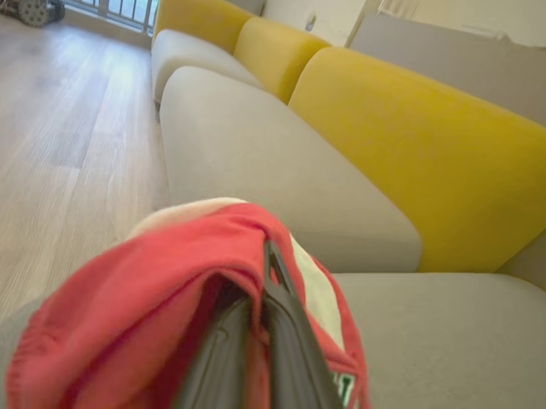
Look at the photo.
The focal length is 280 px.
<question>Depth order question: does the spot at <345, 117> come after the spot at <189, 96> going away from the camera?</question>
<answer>Yes.</answer>
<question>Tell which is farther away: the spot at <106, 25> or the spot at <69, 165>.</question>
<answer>The spot at <106, 25>.</answer>
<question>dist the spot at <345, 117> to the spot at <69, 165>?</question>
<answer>Approx. 99.6 cm.</answer>
